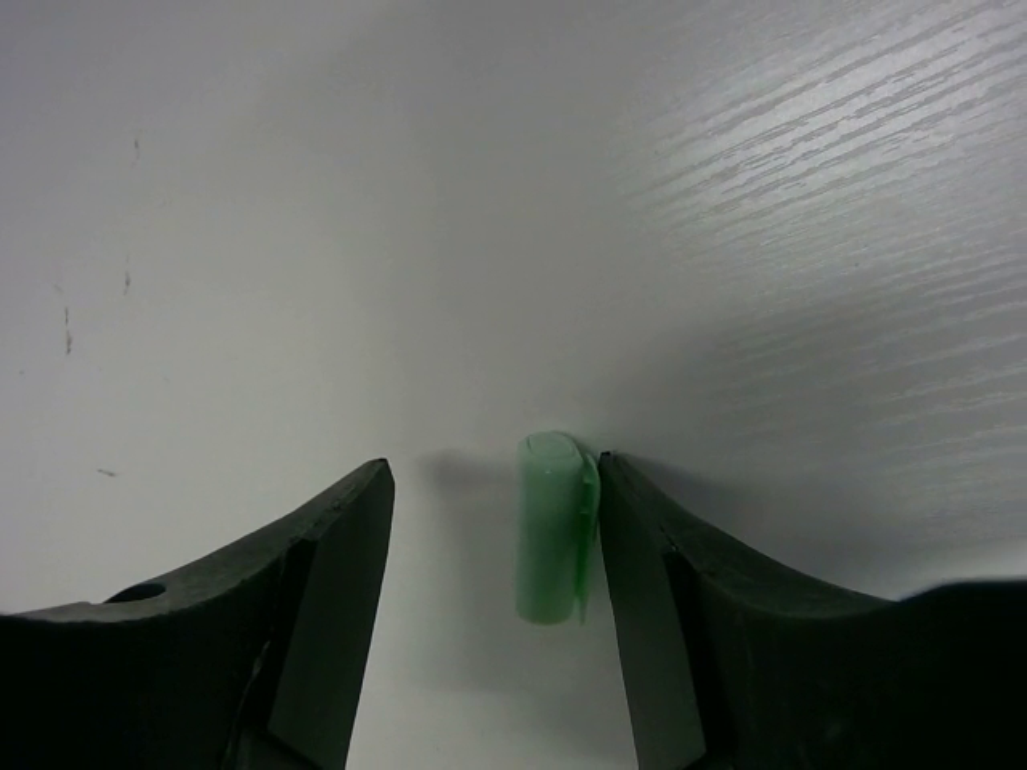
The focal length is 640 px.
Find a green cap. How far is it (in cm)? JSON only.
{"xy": [557, 472], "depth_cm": 14.2}
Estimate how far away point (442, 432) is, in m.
0.173
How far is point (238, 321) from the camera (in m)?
0.198
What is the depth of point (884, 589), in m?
0.133
